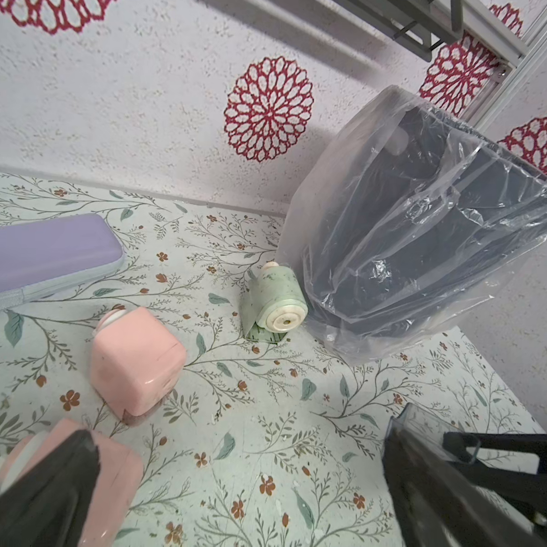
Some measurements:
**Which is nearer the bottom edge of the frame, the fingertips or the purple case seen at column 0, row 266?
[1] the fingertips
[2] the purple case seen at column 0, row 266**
[1]

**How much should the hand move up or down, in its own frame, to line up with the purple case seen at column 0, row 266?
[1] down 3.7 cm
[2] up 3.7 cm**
[1]

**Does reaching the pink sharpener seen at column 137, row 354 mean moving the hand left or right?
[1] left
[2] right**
[1]

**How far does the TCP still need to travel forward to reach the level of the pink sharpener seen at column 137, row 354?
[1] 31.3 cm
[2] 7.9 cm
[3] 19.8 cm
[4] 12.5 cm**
[4]

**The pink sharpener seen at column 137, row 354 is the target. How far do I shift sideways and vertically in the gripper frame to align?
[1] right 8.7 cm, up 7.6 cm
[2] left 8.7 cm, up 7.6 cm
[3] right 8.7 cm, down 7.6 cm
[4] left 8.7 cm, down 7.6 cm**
[4]

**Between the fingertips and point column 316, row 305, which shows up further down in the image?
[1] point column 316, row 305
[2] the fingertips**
[2]

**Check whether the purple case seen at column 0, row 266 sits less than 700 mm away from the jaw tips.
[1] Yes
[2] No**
[1]

